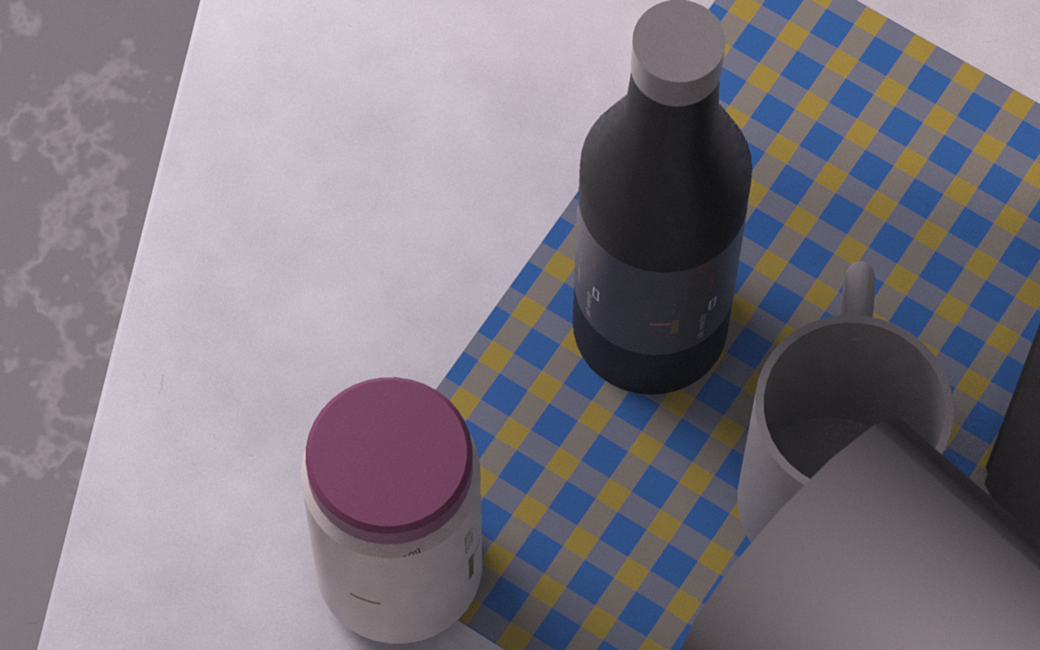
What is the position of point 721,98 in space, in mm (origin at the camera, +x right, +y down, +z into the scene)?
(80, -90, 1324)

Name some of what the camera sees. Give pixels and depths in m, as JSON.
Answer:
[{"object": "jar", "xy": [393, 509], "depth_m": 1.126}]

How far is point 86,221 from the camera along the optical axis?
212.0 centimetres

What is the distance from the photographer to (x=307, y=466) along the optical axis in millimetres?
1134

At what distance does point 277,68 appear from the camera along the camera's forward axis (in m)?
1.33

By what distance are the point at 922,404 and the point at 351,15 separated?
0.29 metres

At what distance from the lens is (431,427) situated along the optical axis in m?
1.14

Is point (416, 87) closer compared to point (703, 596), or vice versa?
point (703, 596)

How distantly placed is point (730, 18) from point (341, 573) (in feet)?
1.00

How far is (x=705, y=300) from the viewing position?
1203mm

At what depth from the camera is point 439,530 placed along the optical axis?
114.1 cm

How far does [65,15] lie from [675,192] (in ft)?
3.67

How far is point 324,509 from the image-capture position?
3.714 ft

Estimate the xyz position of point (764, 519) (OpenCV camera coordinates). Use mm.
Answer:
(89, 71, 1216)

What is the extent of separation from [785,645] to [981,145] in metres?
0.70

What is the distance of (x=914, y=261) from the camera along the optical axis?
1.30 m

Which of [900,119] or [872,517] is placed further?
[900,119]

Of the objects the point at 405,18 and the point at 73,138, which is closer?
the point at 405,18
